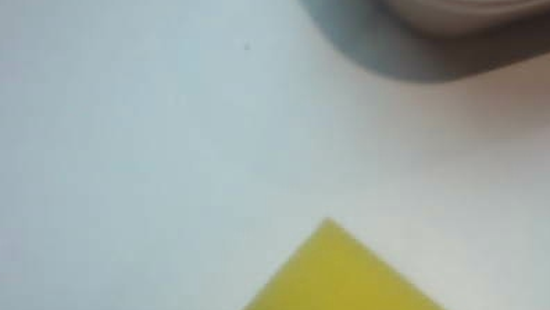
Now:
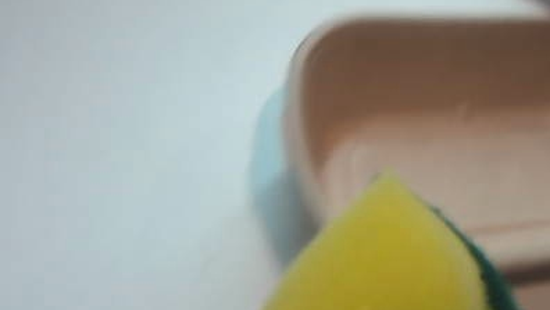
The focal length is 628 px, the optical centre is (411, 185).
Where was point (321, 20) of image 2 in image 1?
out of view
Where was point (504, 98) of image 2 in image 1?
out of view
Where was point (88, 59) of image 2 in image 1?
out of view
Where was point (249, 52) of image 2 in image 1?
out of view
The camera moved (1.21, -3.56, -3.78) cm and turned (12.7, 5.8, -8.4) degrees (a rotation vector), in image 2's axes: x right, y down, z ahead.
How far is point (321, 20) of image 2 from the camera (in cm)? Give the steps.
Match in image 1: out of view, so can't triangulate
Estimated depth ≈ 30.7 cm
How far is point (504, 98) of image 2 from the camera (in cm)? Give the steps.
Match in image 1: out of view, so can't triangulate
Estimated depth ≈ 31.2 cm
